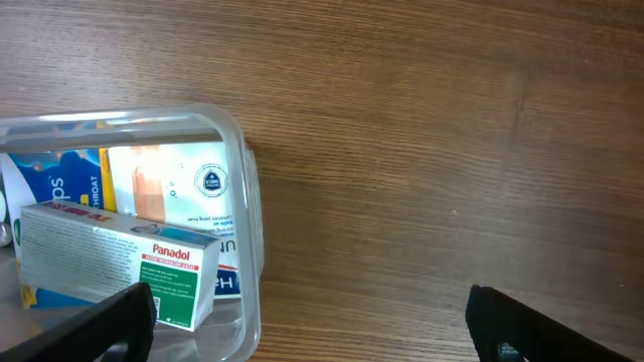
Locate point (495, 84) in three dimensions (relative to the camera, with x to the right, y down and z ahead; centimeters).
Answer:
(13.7, -7.4, 25.2)

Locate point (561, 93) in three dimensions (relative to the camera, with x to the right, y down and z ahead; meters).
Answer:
(0.191, -0.068, 0.253)

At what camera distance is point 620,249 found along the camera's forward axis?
0.863 ft

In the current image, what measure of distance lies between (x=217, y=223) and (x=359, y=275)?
0.396 feet

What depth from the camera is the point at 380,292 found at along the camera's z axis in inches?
10.35

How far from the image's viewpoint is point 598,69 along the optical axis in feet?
0.83

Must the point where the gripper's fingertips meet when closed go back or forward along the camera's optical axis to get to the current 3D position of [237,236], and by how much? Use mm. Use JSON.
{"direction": "forward", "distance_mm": 65}

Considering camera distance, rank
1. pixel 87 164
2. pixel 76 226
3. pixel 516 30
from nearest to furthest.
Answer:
pixel 76 226 → pixel 87 164 → pixel 516 30

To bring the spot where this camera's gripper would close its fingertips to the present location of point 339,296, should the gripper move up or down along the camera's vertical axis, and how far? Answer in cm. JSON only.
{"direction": "down", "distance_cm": 5.9}

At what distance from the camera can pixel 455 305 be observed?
0.27 metres

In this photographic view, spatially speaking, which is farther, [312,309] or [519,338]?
[312,309]

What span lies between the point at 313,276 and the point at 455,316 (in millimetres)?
121

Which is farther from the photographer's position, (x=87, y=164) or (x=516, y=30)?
(x=516, y=30)

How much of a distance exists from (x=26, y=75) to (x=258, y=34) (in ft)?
0.59

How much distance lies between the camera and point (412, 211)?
0.26m

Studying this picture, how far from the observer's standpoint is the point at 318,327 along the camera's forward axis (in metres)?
0.26

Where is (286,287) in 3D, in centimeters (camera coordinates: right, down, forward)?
(-2.6, 8.6, 26.1)

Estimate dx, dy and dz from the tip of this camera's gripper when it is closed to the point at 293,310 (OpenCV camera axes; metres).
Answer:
(-0.021, 0.070, 0.168)

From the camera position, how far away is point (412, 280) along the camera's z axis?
0.861 feet

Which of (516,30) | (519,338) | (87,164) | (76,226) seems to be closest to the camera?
(519,338)

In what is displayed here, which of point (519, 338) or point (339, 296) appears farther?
point (339, 296)

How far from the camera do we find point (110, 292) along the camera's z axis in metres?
0.19

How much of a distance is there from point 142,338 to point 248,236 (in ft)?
0.24

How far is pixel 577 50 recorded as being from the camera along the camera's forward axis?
0.25 meters

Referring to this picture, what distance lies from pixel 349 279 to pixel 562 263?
0.573 feet

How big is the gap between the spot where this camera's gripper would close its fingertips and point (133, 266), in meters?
0.14

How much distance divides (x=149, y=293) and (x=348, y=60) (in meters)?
0.21
